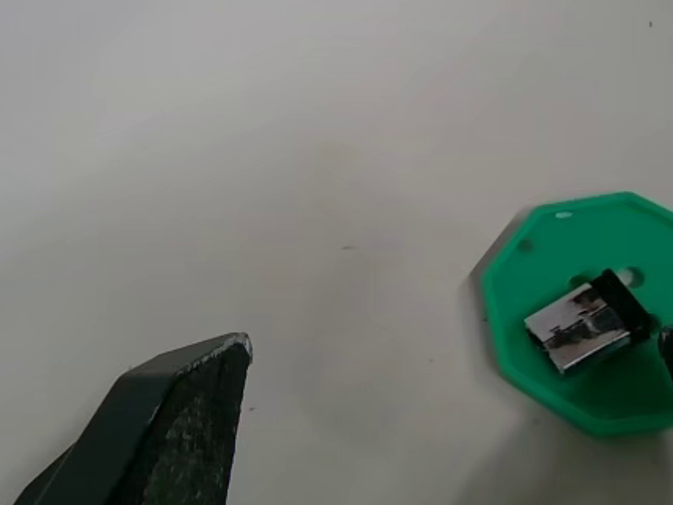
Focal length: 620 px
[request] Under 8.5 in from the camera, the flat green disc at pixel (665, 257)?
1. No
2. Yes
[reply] 2
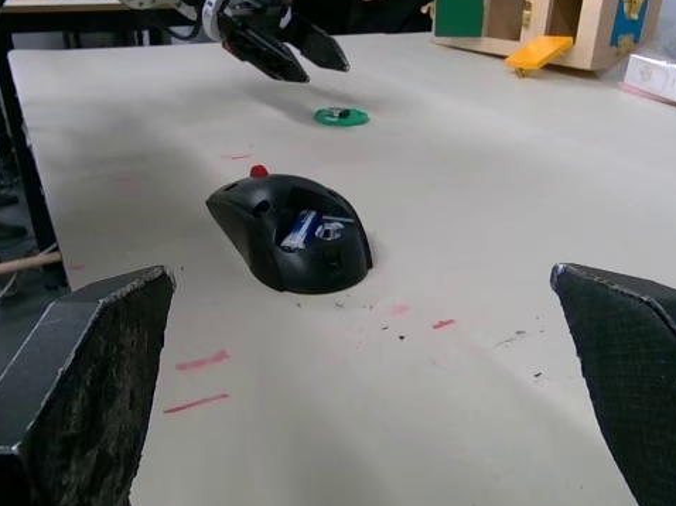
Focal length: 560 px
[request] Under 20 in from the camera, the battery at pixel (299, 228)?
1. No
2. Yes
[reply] 2
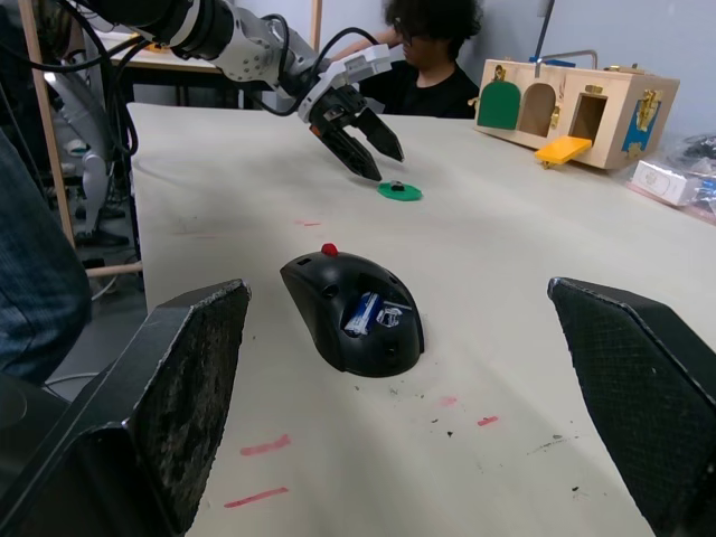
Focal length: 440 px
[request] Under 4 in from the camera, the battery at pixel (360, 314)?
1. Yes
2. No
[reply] 2
